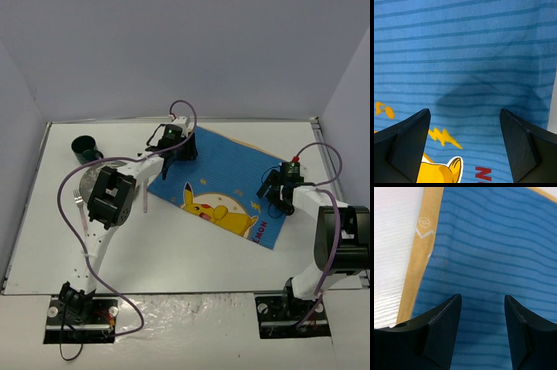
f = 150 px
To reach the striped cloth near (520, 244), the hand has to go right.
Seen from the camera, the striped cloth near (520, 244) lies at a depth of 7.2 inches.
